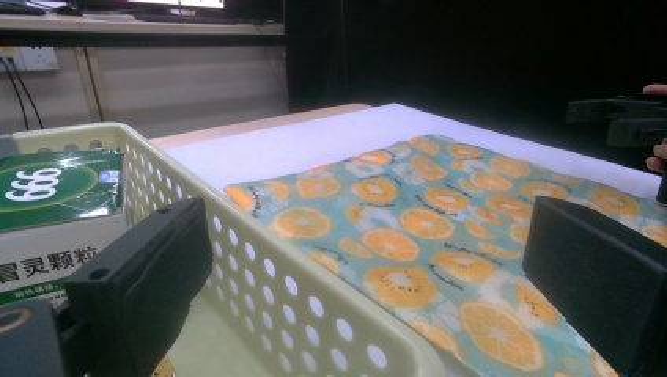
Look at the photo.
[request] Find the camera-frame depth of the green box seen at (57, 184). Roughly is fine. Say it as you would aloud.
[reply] Eighteen centimetres
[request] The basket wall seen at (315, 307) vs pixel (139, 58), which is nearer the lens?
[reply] The basket wall seen at (315, 307)
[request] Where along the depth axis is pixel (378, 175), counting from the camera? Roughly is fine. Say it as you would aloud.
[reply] Forty centimetres
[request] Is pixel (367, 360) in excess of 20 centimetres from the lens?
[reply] No
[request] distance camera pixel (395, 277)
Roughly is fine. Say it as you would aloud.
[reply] Twenty-five centimetres
